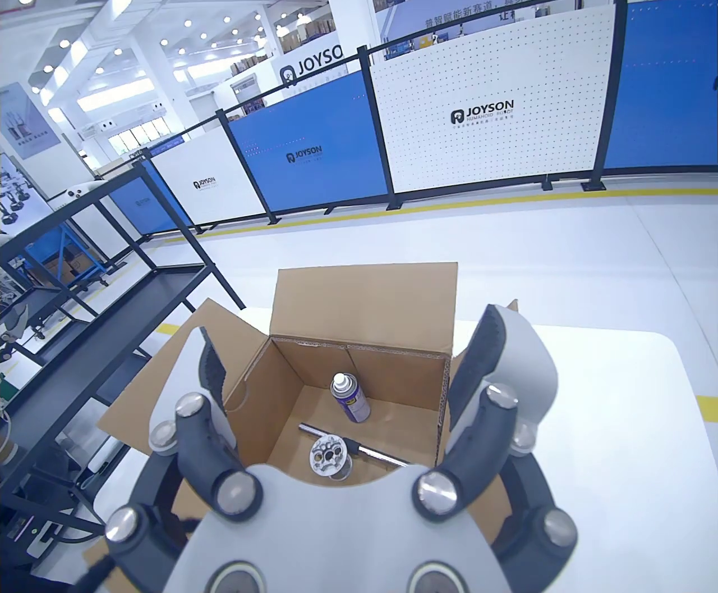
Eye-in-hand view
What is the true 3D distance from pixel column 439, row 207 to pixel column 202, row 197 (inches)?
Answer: 107 in.
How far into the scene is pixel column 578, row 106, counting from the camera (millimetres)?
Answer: 1477 mm.
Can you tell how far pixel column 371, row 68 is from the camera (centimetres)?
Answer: 179 cm.
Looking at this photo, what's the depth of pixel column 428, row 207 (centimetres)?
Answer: 223 cm.
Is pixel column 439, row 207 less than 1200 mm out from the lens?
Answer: No.
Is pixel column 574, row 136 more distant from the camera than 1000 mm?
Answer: Yes.
